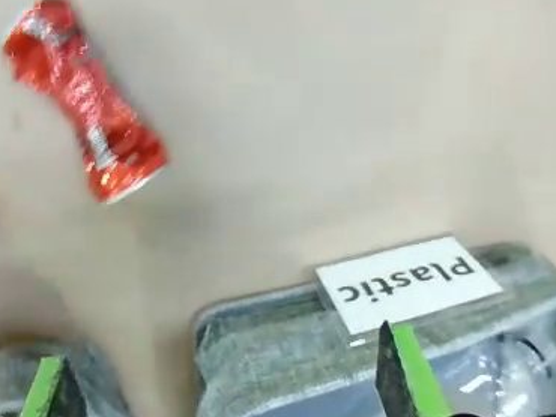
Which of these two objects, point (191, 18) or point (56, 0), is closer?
point (56, 0)

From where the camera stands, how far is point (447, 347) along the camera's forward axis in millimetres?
296

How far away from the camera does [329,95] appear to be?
0.36m

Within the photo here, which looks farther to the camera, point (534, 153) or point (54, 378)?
point (534, 153)

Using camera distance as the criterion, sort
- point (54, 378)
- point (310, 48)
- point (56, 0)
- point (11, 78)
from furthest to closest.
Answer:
point (310, 48)
point (11, 78)
point (56, 0)
point (54, 378)

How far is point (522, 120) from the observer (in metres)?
0.41

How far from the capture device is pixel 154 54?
0.33m

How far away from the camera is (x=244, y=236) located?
14.55 inches

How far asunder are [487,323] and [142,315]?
0.23 m

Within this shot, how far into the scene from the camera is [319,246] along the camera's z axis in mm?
383

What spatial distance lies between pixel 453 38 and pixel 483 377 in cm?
27.2

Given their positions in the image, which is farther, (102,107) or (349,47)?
(349,47)

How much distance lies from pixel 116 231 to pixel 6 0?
0.562ft

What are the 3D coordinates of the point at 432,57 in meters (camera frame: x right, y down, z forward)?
(0.114, -0.109, 0.377)

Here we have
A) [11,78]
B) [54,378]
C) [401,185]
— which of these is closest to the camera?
[54,378]

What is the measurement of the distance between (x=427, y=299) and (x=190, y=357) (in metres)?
0.17

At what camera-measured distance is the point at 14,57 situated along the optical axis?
0.930 ft

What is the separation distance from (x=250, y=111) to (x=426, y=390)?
0.27 m

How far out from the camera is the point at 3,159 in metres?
0.32

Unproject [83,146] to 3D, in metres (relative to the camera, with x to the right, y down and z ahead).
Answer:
(-0.115, -0.037, 0.307)

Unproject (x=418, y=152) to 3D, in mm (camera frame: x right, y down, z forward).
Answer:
(103, -41, 388)

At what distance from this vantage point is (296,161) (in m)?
0.37

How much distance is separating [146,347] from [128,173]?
5.54 inches
